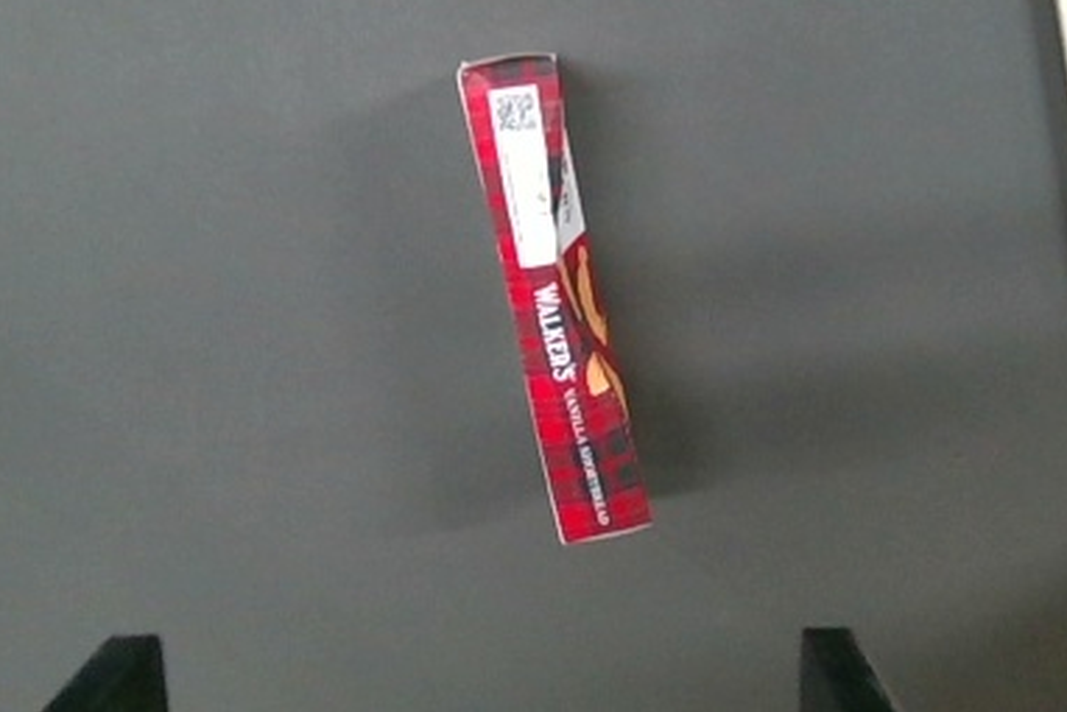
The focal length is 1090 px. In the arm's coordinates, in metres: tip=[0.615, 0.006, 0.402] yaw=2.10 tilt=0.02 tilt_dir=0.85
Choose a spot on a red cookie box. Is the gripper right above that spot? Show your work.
Red cookie box: at (557, 300)
Going straight down, the gripper lands at: (516, 286)
Offset right in the image ≈ 0.016 m
Offset up in the image ≈ -0.006 m
Image right, in the arm's axes = (cos(yaw), sin(yaw)) = (cos(2.10), sin(2.10)) = (-0.505, 0.863)
Image up, in the arm's axes = (-sin(yaw), cos(yaw)) = (-0.863, -0.505)
Move = offset right * image right + offset up * image up = 0.016 * (-0.505, 0.863) + (-0.006) * (-0.863, -0.505) = (-0.003, 0.017) m
New position = tip + move = (0.615, 0.006) + (-0.003, 0.017) = (0.612, 0.023) m
Distance to move = sqrt((-0.003)^2 + 0.017^2) = 0.017 m
Lined up (within 0.02 m)? 0.017 < 0.02, so yes
